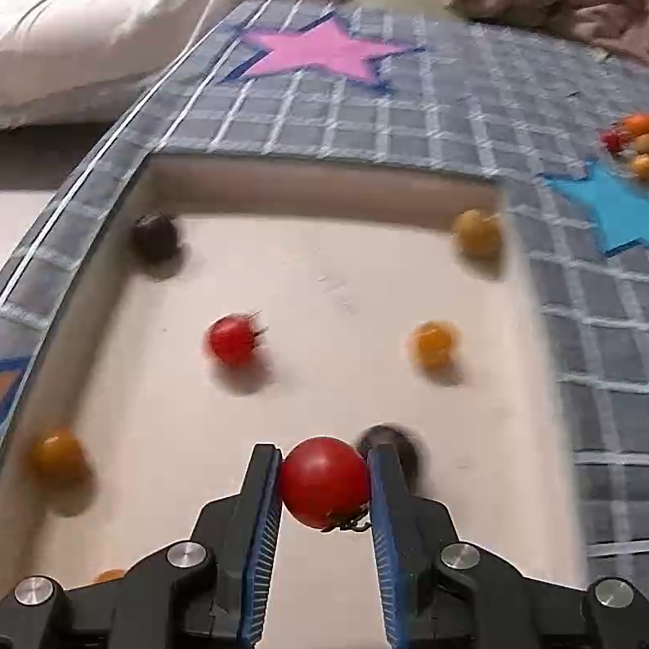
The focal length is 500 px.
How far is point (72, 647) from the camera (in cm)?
6.2
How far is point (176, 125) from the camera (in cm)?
35.1
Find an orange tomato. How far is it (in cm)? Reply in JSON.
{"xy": [640, 123], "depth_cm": 37.4}
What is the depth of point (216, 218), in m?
0.28
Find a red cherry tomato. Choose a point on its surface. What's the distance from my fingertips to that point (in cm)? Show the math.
Where the fingertips would meet: at (325, 461), depth ≈ 13.1 cm
Red cherry tomato: at (322, 473), depth ≈ 11.0 cm
Ahead = object depth − fingertip depth = 11.0 − 13.1 = -2.1 cm
Right of the fingertips ≈ -0.1 cm
Down from the fingertips ≈ -0.3 cm
Distance = √(ahead² + right² + down²) = √((-2.1)² + (-0.1)² + (-0.3)²) = 2.1 cm
